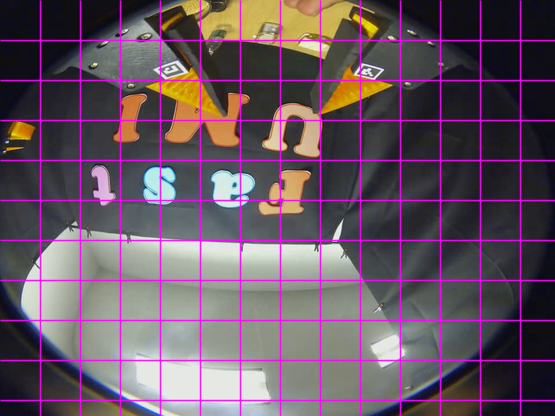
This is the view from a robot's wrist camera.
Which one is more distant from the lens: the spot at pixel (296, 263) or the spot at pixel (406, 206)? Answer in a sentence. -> It would be the spot at pixel (296, 263).
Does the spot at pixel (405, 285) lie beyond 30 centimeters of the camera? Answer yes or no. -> yes
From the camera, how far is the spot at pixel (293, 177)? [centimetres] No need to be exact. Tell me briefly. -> Approximately 99 centimeters.
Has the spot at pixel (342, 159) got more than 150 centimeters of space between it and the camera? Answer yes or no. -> no
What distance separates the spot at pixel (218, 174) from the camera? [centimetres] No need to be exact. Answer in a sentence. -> It's about 84 centimeters away.
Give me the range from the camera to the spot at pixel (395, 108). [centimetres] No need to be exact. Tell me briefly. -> Looks like 65 centimeters.
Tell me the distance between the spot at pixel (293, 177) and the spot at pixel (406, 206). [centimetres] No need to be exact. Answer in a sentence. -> It's about 61 centimeters.
